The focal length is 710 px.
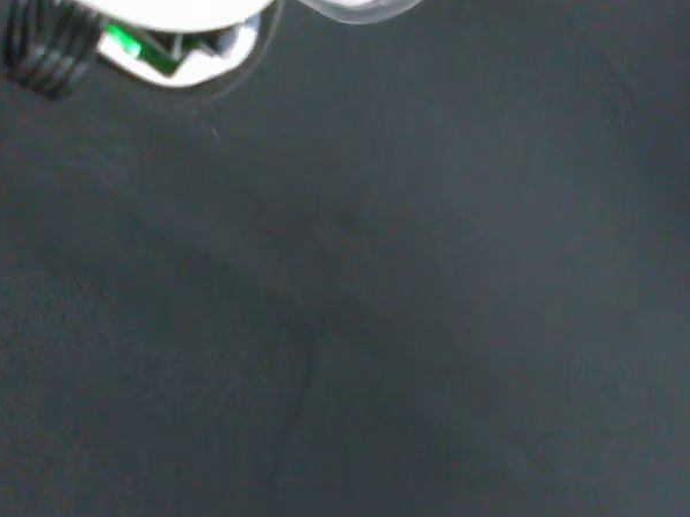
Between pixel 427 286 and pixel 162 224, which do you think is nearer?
pixel 162 224

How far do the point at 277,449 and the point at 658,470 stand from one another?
0.395 m

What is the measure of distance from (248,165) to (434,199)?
150 mm

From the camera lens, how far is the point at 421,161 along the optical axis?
1.560 ft

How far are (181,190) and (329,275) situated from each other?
3.87 inches

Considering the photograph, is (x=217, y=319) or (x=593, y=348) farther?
(x=593, y=348)

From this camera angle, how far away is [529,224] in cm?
54.8

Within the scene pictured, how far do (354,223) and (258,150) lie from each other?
75mm

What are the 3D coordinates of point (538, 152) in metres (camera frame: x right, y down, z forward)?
(0.158, -0.087, 0.581)

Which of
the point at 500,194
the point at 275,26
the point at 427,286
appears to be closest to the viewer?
the point at 275,26

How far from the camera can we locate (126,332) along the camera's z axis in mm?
310

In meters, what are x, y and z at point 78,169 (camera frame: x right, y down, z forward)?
(-0.116, -0.039, 0.312)

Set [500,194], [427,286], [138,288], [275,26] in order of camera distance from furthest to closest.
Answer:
[500,194] → [427,286] → [275,26] → [138,288]

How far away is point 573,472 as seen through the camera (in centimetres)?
51.4

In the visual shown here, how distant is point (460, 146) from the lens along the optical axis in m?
0.510

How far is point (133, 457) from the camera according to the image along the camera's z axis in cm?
30.0

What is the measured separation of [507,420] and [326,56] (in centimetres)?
26.5

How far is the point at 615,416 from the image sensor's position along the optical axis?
0.570 m

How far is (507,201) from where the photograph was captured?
0.535 meters

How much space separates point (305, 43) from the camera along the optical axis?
1.394 feet

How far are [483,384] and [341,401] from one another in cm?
12.6

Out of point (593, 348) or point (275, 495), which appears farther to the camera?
point (593, 348)

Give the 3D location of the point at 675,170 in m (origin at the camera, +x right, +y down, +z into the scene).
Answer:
(0.352, -0.094, 0.763)
